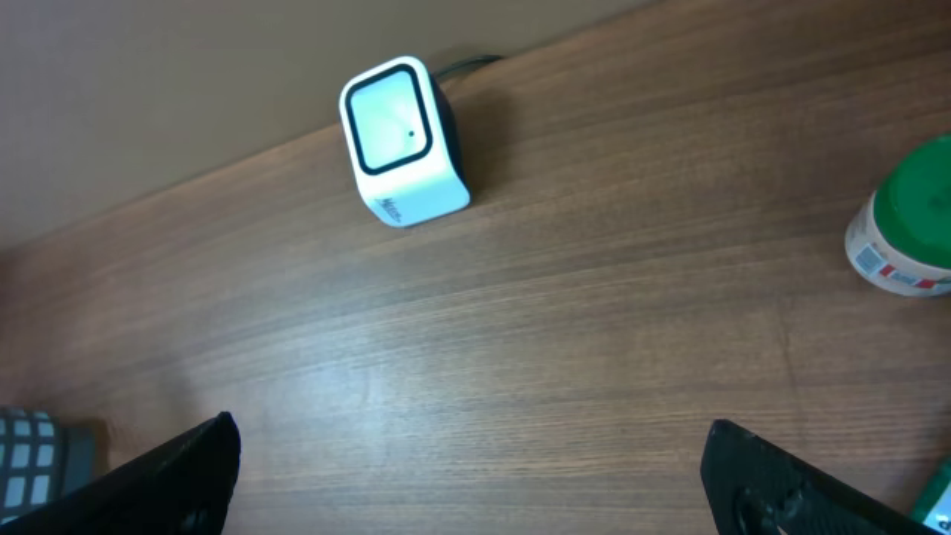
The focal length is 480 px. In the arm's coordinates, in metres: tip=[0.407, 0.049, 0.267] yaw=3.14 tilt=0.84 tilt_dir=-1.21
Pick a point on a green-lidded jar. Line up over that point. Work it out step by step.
Green-lidded jar: pixel (899, 229)
Where the gripper would land: (617, 440)
Gap right in the picture ≈ 0.158 m
Gap up in the picture ≈ 0.102 m
Picture right, in the arm's axes = (cos(yaw), sin(yaw)) = (cos(3.14), sin(3.14)) = (-1.000, 0.002)
Picture up, in the arm's axes = (-sin(yaw), cos(yaw)) = (-0.002, -1.000)
Move = gap right × picture right + gap up × picture up = 0.158 × (-1.000, 0.002) + 0.102 × (-0.002, -1.000) = (-0.158, -0.102) m
Goal = tip + move = (0.407, 0.049) + (-0.158, -0.102) = (0.249, -0.053) m
Distance to move = √((-0.158)² + (-0.102)²) = 0.188 m
Lined up to begin with (within 0.02 m)? 0.188 ≥ 0.02, so no
